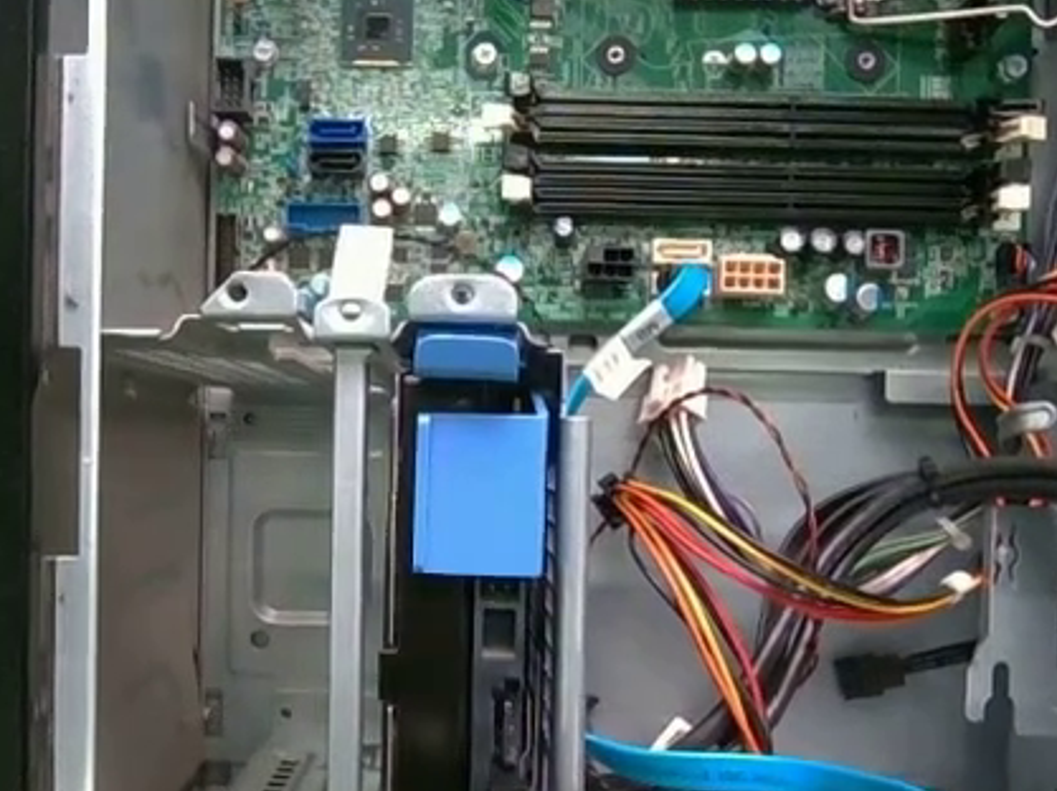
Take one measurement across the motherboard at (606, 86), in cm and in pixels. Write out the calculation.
True size: about 24.0 cm
Edges: (216, 82), (1027, 91)
Apparent size = sqrt((1027 - 216)^2 + (91 - 82)^2) = 811 px
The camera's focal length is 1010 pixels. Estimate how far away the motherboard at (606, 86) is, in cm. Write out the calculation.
Distance from the camera = focal length * true size / apparent size = 1010 * 24.0 / 811 = 29.9 cm
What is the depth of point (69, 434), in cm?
15.3
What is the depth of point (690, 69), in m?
0.297
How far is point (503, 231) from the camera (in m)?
0.298
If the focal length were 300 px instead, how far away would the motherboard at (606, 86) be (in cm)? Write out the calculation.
Distance from the camera = focal length * true size / apparent size = 300 * 24.0 / 811 = 8.9 cm
